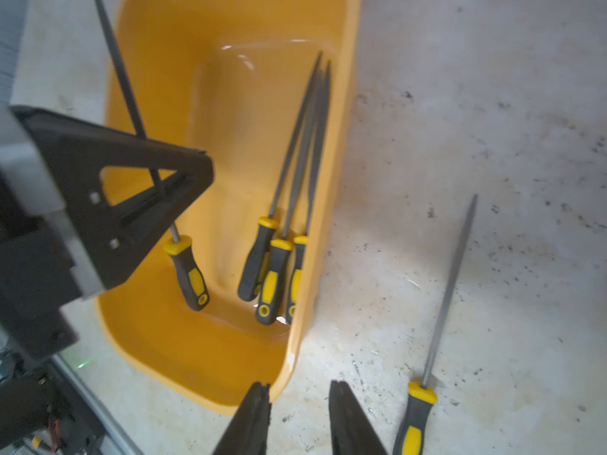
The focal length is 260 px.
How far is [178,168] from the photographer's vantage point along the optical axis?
0.423 ft

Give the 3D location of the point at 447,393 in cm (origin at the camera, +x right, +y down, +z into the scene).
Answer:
(9.3, 10.0, 16.2)

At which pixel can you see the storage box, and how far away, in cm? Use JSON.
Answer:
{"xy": [177, 354], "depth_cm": 18.5}

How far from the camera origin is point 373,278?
17.8 cm

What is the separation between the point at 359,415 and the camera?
0.071 meters

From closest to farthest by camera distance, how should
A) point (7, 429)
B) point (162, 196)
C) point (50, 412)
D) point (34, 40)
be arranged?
point (162, 196) < point (7, 429) < point (50, 412) < point (34, 40)

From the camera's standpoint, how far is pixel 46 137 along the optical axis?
0.076m

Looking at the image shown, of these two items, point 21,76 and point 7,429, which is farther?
point 21,76

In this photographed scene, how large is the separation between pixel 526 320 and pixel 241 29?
266mm

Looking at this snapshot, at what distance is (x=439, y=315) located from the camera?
163mm

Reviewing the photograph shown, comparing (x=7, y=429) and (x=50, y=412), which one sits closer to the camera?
(x=7, y=429)

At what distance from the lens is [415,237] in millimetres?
168

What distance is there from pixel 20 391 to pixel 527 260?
50.9 centimetres

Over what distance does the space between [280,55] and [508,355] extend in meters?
0.242

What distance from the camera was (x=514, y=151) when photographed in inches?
5.87

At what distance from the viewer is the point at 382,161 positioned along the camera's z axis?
0.175m

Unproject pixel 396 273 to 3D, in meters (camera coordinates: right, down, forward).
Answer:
(0.062, 0.030, 0.173)

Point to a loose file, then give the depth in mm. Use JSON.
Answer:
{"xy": [448, 296], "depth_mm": 161}

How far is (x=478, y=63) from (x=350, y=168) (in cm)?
9.1
